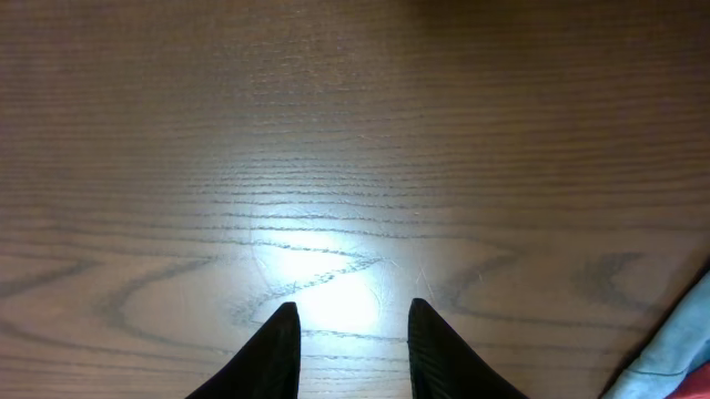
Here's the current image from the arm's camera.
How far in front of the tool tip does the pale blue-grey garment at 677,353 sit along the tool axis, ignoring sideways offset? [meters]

Around 0.10 meters forward.

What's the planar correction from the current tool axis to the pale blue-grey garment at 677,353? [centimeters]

Move 21 centimeters right and 11 centimeters down.

